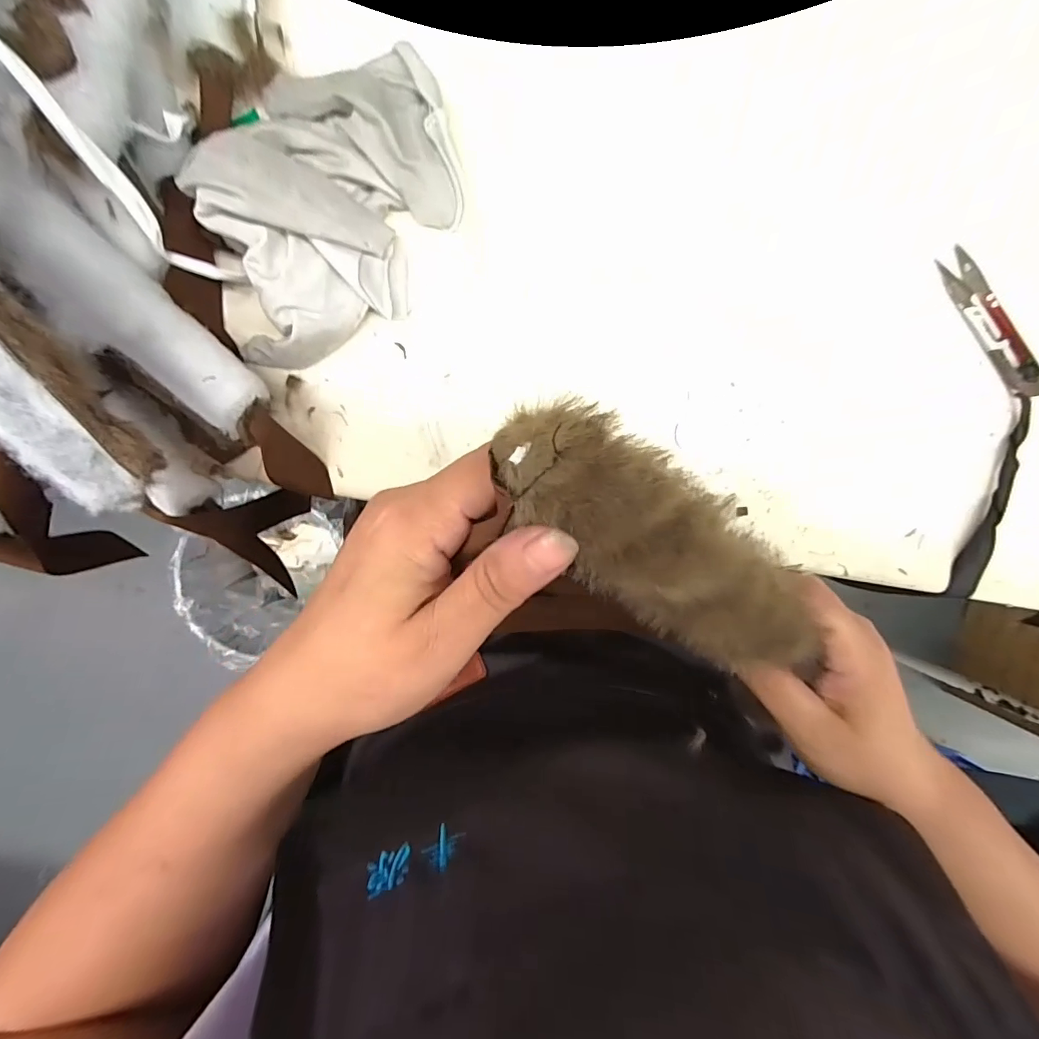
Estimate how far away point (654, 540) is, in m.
0.163
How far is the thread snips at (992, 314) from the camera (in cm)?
27.5
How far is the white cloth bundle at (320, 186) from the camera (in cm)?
23.2
